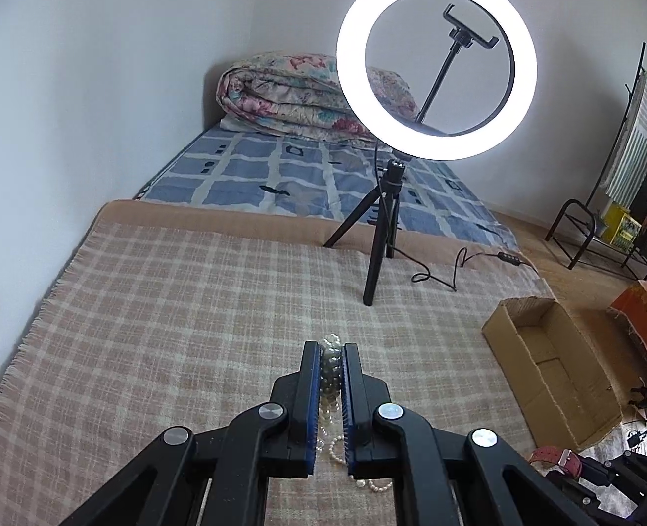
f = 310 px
Input: how far is point (253, 355) from point (580, 187) in real life
Output: They're about 2.534m apart.
Input: How far off is point (248, 188) from whoever took this picture?
Output: Somewhere near 0.663m.
Input: Judge whether point (253, 355) lies more than 0.51m away from the camera.
Output: No.
Input: From the camera's point of view, which is nearer: point (481, 61) or point (418, 375)?
Output: The nearer one is point (418, 375).
Input: How far back from the lens is point (580, 187)?
Output: Its depth is about 1.659m.
Input: From the camera's point of view, is point (547, 65) or point (551, 400) farther away?
Output: Point (547, 65) is further.
